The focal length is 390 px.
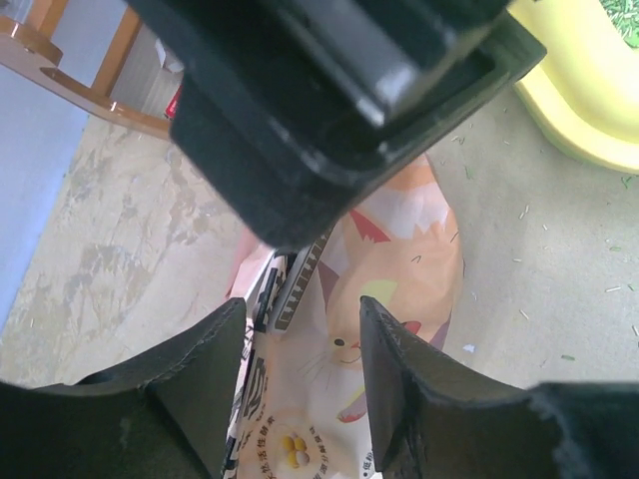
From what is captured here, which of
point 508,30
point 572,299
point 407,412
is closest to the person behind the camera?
point 407,412

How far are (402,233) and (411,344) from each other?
0.095 meters

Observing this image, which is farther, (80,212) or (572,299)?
(80,212)

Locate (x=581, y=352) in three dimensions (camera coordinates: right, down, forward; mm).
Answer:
(168, 72, 252)

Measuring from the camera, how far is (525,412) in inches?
1.44

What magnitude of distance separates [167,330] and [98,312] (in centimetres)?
9.1

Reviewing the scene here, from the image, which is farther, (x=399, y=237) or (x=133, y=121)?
(x=133, y=121)

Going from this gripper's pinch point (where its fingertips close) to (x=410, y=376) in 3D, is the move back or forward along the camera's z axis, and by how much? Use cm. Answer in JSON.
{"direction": "back", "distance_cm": 6.7}

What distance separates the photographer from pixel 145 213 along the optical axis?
398 millimetres

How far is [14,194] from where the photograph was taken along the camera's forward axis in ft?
1.414

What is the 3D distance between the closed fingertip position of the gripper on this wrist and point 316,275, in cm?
3.6

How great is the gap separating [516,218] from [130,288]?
1.168 feet

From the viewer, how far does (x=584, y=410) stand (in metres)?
0.034

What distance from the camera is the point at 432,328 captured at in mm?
195

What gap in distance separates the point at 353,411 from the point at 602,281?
7.50 inches

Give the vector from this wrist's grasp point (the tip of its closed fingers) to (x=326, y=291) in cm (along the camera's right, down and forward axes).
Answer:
(0.9, -0.2, 3.5)

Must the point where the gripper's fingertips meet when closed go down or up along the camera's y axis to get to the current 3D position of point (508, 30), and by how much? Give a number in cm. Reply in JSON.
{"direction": "up", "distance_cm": 7.5}

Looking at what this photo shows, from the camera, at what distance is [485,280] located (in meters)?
0.279

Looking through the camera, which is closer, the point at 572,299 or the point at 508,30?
the point at 508,30

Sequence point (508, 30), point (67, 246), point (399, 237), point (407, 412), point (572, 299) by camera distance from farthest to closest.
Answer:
point (67, 246) > point (572, 299) > point (399, 237) > point (508, 30) > point (407, 412)

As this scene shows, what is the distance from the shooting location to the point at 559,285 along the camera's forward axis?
0.263m

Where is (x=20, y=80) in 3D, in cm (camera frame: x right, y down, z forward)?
(-32.1, -17.1, 40.5)

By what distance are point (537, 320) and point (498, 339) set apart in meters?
0.029

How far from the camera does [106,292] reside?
0.396 m

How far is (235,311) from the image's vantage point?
128 mm

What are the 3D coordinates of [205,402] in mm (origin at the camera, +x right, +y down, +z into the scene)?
(-28, 38, 92)

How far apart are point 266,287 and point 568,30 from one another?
19.4cm
